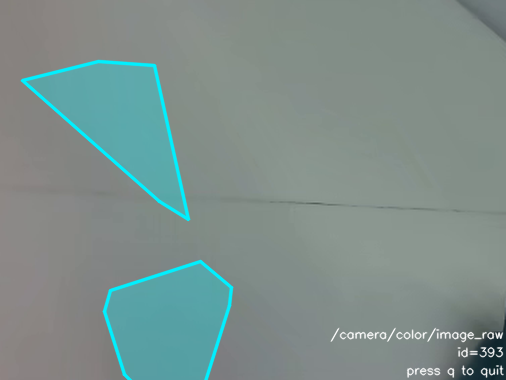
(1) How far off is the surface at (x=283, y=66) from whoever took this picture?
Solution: 53.4 cm or so.
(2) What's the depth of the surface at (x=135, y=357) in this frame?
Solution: The camera is 26.9 cm from the surface at (x=135, y=357).
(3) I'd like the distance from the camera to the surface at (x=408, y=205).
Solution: I'd say 44.9 cm.
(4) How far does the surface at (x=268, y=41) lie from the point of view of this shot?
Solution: Its depth is about 55.6 cm.
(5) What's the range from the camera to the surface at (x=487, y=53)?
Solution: About 80.8 cm.
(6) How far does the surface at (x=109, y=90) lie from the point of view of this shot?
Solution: 40.5 cm.
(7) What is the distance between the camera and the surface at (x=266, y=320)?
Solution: Maybe 31.3 cm.
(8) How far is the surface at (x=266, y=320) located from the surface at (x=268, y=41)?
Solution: Estimated: 28.6 cm.
